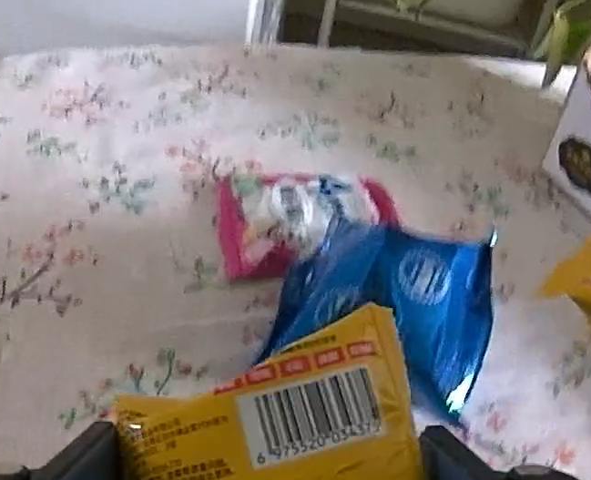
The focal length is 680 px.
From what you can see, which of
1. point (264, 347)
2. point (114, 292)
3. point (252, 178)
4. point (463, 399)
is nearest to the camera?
point (463, 399)

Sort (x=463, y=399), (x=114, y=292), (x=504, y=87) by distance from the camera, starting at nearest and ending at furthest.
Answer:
1. (x=463, y=399)
2. (x=114, y=292)
3. (x=504, y=87)

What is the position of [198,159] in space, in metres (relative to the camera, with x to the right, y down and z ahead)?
(-0.053, -0.044, 0.366)

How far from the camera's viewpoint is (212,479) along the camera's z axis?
0.127 metres

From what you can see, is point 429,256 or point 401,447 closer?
point 401,447

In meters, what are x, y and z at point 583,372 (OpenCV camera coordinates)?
(0.131, 0.059, 0.285)

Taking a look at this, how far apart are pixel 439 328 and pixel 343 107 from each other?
24.6cm

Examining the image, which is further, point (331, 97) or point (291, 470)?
point (331, 97)

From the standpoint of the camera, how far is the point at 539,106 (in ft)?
1.659

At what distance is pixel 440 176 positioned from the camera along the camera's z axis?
0.393m

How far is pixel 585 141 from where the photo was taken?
0.373 meters

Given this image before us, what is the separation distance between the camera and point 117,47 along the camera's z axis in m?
0.502

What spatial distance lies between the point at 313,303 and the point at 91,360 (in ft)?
0.291

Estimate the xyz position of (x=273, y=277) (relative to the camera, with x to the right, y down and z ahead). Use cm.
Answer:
(-1.0, 1.6, 30.0)

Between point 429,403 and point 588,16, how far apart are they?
411mm

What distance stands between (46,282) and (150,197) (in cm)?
7.7

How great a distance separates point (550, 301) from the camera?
318 millimetres

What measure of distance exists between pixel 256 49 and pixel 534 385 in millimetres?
329

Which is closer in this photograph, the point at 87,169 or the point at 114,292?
the point at 114,292

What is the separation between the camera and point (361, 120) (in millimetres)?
431

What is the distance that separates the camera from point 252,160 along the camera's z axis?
37.2 centimetres

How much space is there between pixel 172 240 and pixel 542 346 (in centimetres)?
17.8

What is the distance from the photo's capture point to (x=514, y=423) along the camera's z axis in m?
0.259
